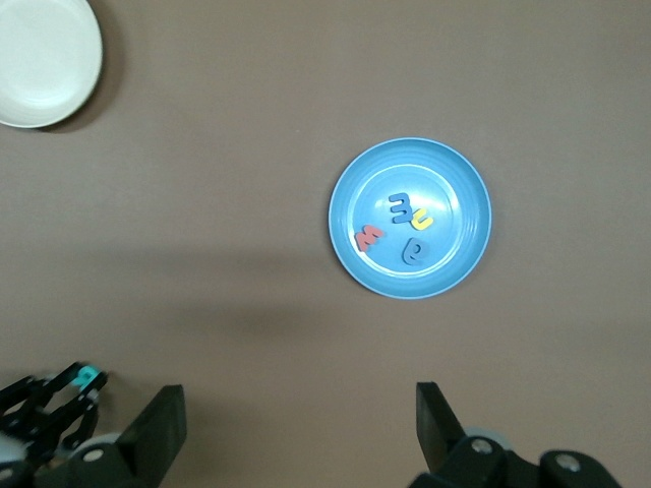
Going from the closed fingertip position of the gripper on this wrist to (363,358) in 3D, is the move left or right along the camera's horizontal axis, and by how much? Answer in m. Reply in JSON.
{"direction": "right", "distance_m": 0.058}

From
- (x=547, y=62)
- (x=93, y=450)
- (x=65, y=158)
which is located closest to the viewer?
(x=93, y=450)

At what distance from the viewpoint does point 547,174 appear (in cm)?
49.1

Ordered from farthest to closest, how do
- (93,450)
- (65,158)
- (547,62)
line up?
(65,158)
(547,62)
(93,450)

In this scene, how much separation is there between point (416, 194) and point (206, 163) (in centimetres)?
27.3

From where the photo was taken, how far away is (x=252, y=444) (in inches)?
21.06

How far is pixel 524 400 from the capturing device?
20.12 inches

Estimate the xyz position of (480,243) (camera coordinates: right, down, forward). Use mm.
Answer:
(187, -3, 479)

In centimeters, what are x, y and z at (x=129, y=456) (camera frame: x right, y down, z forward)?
(-5.6, 6.0, 11.1)

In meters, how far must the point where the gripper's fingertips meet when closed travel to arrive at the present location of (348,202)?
0.355

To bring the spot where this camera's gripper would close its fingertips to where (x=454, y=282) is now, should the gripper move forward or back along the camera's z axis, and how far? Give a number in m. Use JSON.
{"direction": "forward", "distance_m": 0.319}

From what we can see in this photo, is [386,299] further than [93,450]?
Yes

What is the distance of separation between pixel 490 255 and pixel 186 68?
459 mm

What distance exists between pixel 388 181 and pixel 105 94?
1.272 feet

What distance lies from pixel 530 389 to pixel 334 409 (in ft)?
0.848

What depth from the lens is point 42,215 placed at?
528 mm

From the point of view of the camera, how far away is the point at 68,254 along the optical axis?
0.530 m

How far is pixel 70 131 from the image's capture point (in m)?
0.519

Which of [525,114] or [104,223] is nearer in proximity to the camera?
[525,114]

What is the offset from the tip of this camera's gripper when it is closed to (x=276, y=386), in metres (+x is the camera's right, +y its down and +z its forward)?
(-0.058, 0.130, 0.364)

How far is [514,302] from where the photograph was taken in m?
0.503

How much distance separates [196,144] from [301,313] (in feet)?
0.852

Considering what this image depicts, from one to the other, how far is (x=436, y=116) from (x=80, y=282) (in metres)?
0.521

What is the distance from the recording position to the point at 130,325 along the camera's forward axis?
533mm

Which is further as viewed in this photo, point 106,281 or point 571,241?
point 106,281

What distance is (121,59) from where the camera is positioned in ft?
1.669

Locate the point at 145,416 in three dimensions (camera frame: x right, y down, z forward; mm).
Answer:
(-58, 54, 124)
